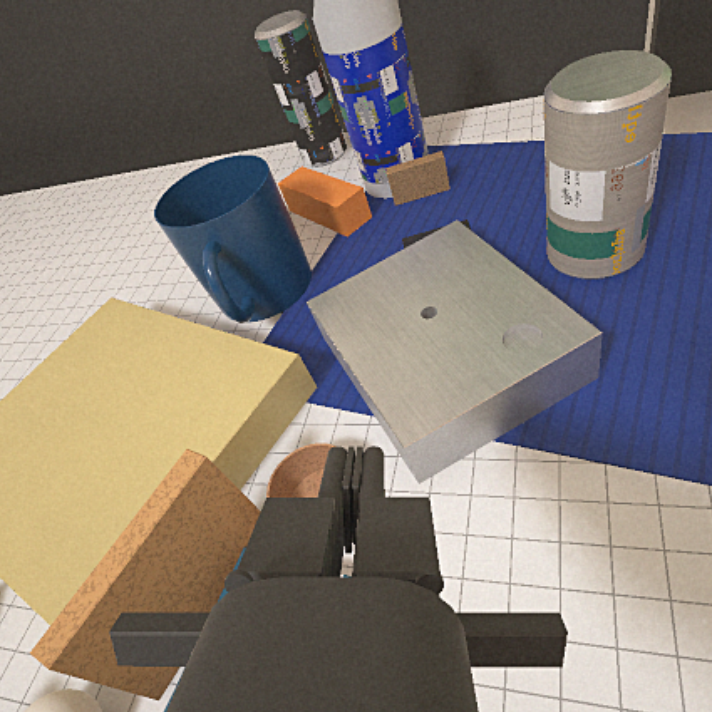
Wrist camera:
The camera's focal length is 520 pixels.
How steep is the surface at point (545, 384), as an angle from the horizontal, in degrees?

approximately 90 degrees

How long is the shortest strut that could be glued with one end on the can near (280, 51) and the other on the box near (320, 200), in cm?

approximately 5.5 cm

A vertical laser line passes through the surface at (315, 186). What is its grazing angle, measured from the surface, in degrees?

approximately 89 degrees

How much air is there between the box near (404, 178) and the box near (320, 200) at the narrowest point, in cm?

approximately 2.4 cm

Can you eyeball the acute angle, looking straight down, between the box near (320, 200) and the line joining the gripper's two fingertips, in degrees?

approximately 47 degrees

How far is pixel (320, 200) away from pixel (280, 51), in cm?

approximately 15.5 cm

